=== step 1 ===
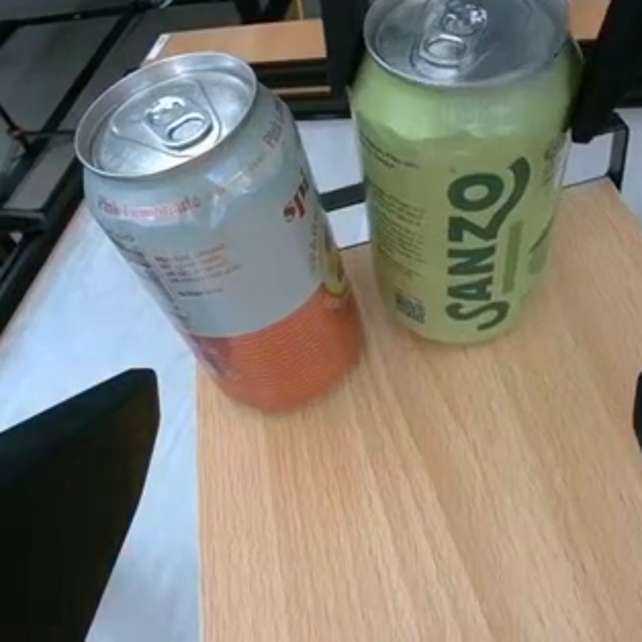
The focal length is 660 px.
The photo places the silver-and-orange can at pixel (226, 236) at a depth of 18.2 cm.
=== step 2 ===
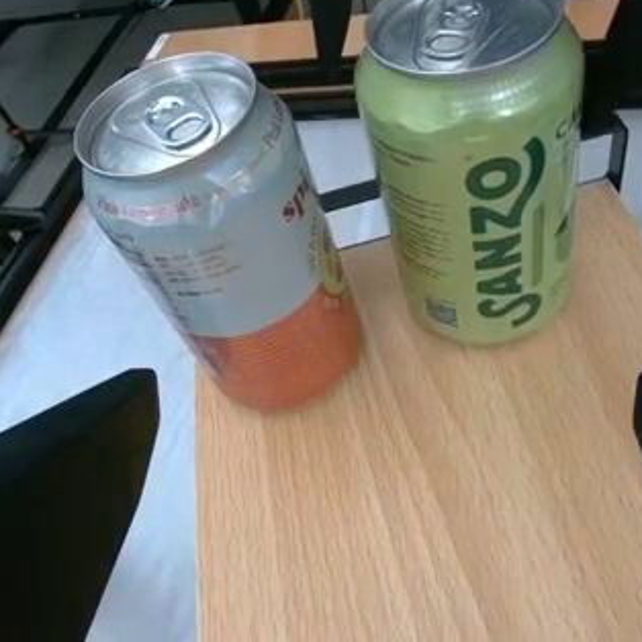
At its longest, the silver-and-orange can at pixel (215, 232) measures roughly 12.9 cm.
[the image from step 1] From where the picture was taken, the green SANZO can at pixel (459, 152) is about 18.0 cm away.
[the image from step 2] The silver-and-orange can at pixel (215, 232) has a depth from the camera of 18.0 cm.
